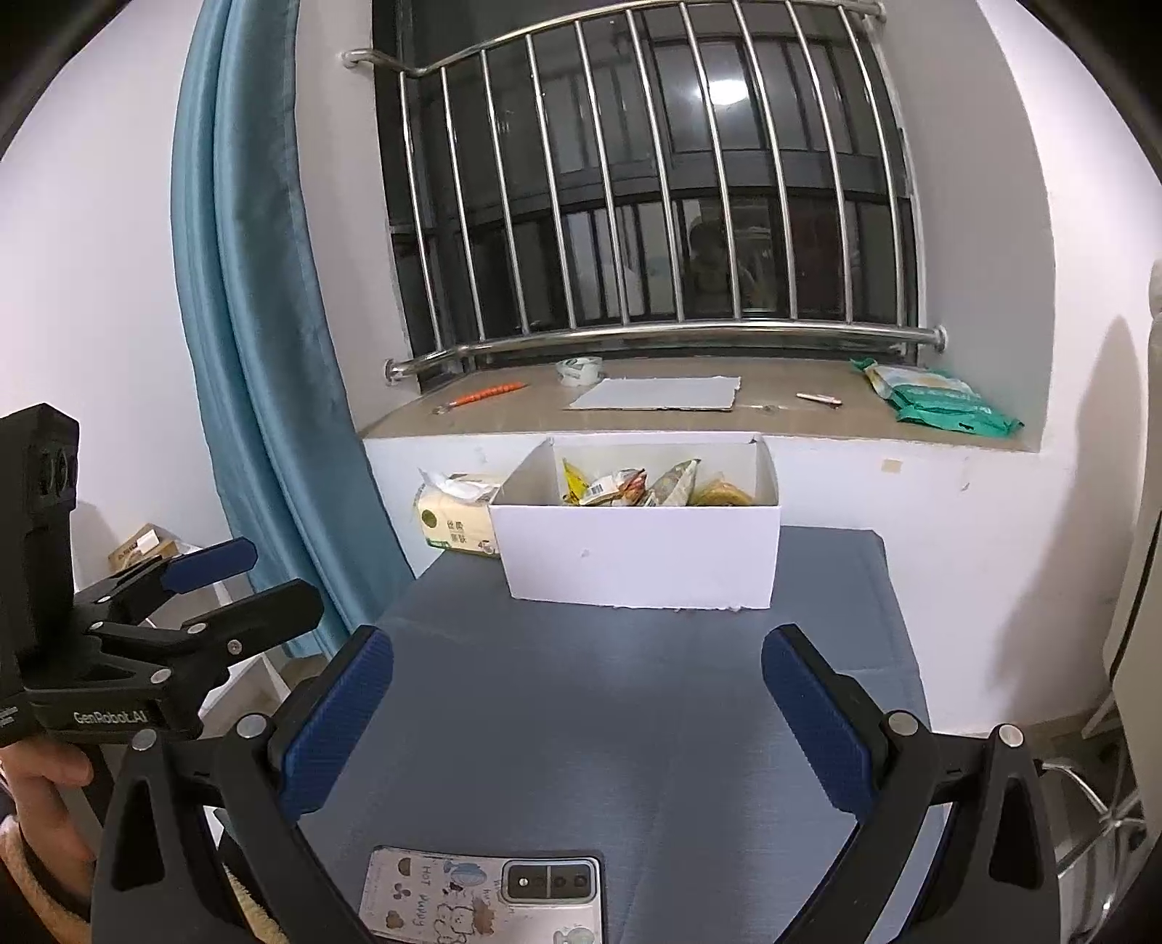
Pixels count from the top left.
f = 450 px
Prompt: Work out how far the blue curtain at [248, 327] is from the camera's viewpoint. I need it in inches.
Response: 20.8 in.

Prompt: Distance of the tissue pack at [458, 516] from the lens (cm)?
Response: 56.2 cm.

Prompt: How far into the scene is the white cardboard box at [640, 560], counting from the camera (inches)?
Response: 16.7 in.

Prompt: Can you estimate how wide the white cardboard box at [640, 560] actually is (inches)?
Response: 11.0 in.

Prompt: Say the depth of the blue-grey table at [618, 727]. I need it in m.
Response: 0.326 m.

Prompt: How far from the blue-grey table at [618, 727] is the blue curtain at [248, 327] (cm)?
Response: 73.9 cm.

